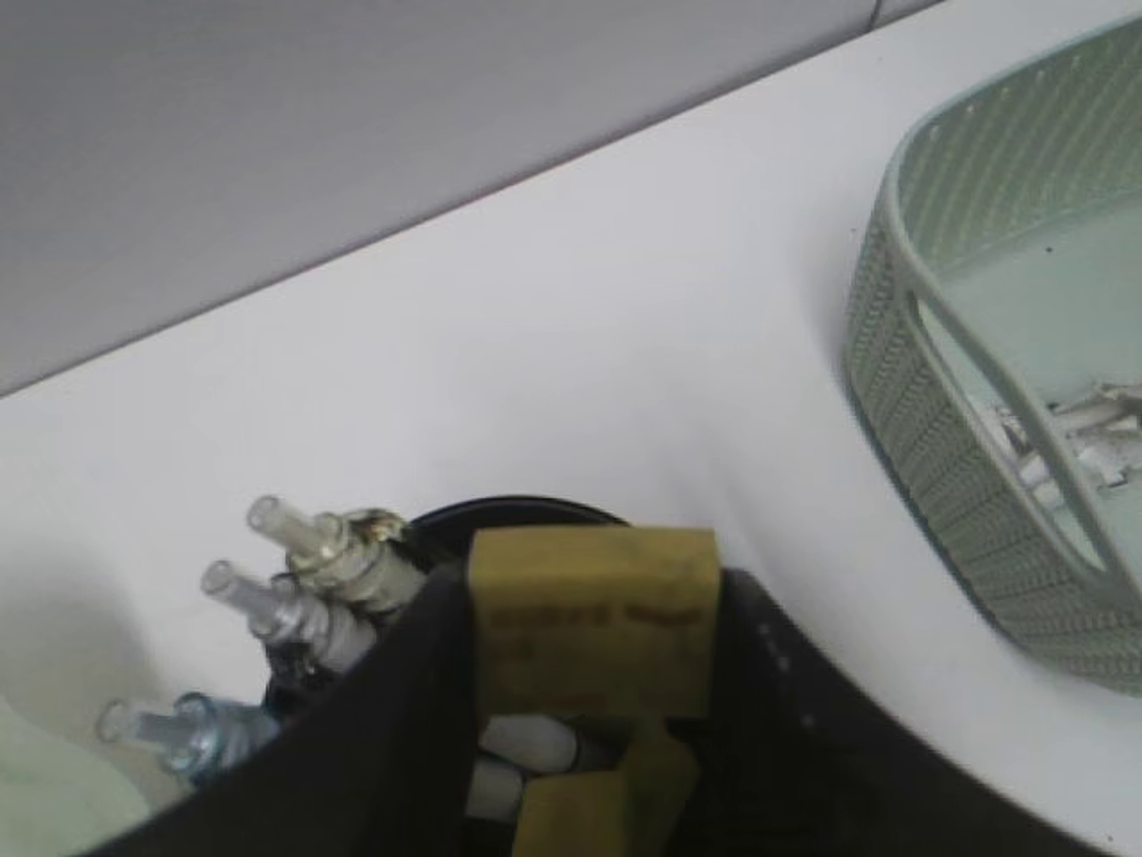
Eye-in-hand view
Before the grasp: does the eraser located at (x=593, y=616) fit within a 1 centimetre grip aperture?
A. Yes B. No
B
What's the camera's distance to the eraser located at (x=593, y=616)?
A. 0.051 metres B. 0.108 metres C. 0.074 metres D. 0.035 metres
B
